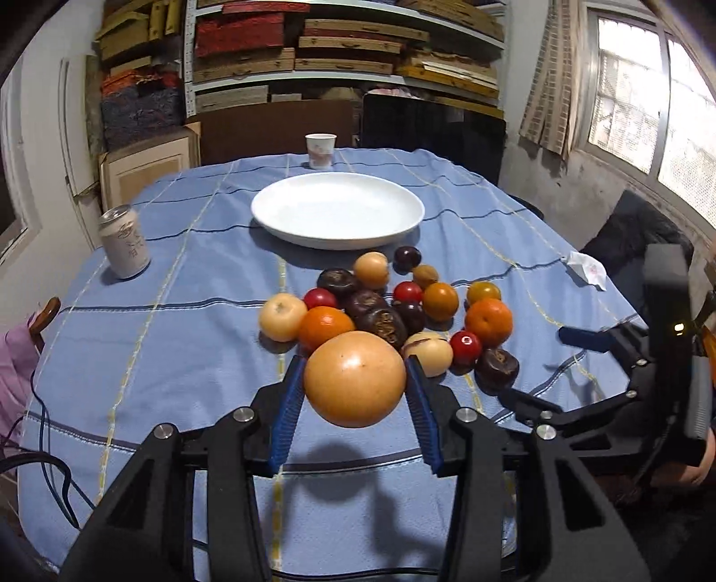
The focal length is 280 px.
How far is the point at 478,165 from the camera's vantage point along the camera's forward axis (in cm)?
153.5

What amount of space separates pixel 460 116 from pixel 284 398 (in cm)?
175.9

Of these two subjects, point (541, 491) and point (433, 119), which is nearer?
point (541, 491)

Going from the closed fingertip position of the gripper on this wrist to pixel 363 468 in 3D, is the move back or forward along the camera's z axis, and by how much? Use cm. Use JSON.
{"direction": "forward", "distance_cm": 2.7}

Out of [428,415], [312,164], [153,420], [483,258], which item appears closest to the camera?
[428,415]

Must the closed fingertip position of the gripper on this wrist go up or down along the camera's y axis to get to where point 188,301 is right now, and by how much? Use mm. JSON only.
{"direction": "up", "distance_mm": 28}

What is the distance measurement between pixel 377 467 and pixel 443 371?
0.093 m

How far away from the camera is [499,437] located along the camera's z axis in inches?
2.37

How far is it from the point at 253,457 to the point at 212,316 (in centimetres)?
22.7

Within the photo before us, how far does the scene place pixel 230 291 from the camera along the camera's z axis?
0.281 meters

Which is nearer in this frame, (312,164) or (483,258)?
(483,258)

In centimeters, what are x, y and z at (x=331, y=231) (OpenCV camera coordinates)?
(-3.1, -8.9, 37.4)

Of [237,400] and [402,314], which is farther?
[402,314]

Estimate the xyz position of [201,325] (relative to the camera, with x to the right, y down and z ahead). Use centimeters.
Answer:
(-15.1, 3.0, 24.2)

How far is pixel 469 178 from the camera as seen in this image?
25.34 inches

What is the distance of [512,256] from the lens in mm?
367

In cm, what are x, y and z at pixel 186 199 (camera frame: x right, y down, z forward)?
(-35.3, -20.2, 47.7)

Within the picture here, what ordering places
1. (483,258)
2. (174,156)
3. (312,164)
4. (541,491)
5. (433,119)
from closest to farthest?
(541,491) → (483,258) → (312,164) → (174,156) → (433,119)

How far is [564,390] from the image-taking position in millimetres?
192

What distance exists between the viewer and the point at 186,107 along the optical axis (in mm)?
995

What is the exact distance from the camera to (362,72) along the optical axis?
1132 millimetres

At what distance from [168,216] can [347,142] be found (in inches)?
47.41

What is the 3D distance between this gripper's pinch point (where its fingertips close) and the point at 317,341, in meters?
0.077

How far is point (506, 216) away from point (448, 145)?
1.210 metres

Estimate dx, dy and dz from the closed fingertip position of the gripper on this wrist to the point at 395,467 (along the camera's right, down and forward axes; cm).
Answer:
(2.8, 8.1, 2.8)

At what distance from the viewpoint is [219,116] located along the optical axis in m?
1.079

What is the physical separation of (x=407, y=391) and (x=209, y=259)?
0.313 m
